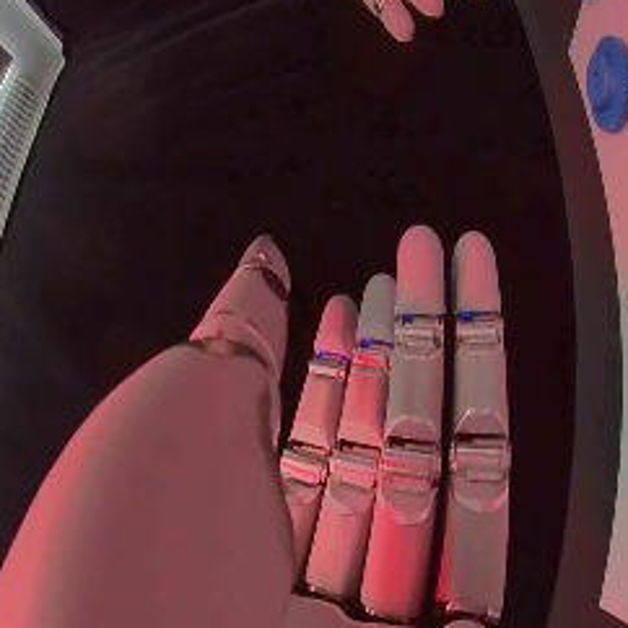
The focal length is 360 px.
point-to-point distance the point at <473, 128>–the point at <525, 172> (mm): 107
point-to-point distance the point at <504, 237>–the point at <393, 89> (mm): 307
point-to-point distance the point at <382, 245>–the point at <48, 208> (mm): 1029
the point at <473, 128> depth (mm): 575
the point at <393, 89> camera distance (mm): 641
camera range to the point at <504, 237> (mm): 514
